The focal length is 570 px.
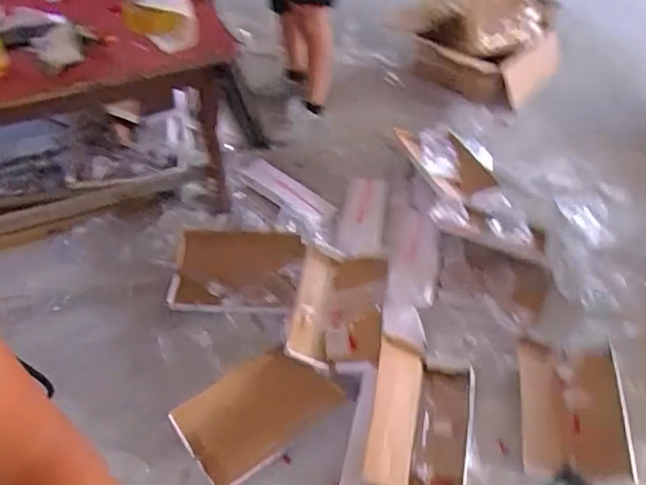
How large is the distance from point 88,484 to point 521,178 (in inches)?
86.54

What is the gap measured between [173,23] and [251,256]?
2.490ft

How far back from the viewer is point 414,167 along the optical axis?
214.4 cm

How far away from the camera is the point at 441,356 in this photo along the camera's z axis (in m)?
1.747

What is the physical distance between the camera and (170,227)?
2.044 m

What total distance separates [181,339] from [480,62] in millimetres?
1893

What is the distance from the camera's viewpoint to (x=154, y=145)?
2.270 metres

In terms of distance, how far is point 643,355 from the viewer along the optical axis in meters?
1.682

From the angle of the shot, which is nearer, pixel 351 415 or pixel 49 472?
pixel 49 472

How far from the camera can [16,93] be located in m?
1.233

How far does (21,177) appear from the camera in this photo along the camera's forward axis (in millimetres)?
2275

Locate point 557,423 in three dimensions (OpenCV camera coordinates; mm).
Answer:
(665, 514, 1591)

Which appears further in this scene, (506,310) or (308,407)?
(506,310)

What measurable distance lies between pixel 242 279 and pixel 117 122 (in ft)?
3.154

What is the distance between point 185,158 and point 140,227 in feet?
1.149

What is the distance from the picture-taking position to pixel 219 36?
4.682ft

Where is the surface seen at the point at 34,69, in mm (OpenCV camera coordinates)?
(-639, -384, 1268)

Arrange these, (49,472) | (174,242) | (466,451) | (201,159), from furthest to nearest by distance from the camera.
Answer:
(201,159) → (174,242) → (466,451) → (49,472)

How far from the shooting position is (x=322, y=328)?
166.2cm

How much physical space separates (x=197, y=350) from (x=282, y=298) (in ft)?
0.989

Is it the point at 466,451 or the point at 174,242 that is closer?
the point at 466,451

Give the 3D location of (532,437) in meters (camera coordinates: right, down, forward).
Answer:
(0.598, 0.557, 1.599)

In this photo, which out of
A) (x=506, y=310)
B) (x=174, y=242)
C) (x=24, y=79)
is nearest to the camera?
(x=24, y=79)
